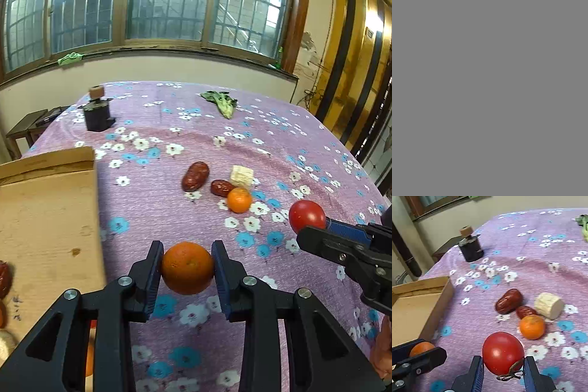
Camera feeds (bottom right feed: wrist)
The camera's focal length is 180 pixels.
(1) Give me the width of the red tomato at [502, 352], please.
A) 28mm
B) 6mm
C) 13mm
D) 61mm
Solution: A)
